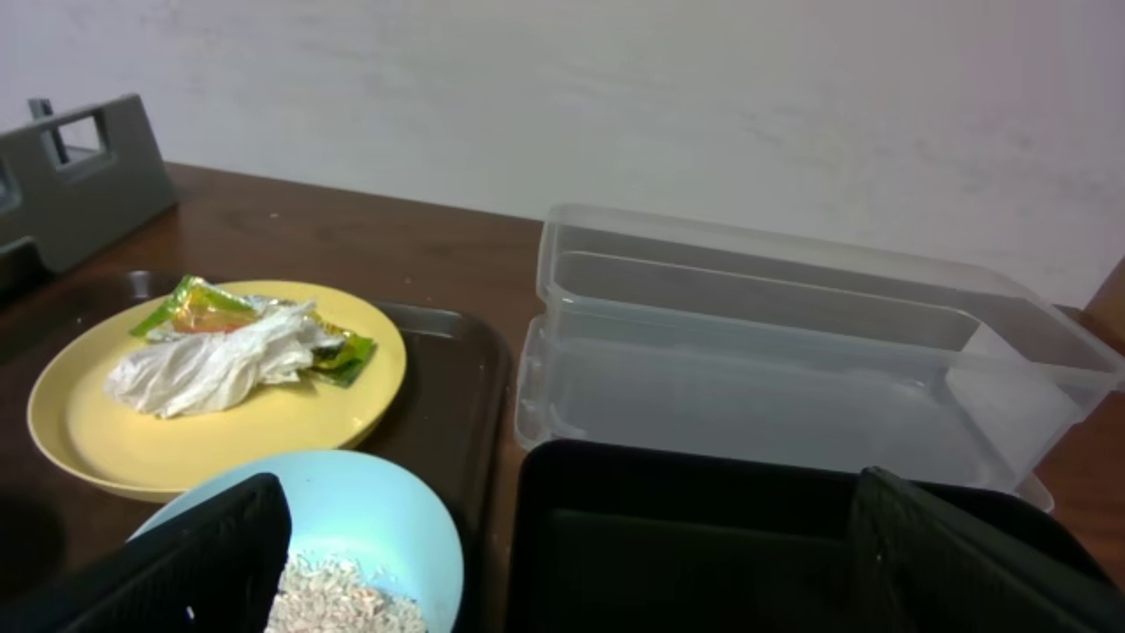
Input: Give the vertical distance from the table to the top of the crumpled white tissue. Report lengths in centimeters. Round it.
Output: Its top is 5 cm up.
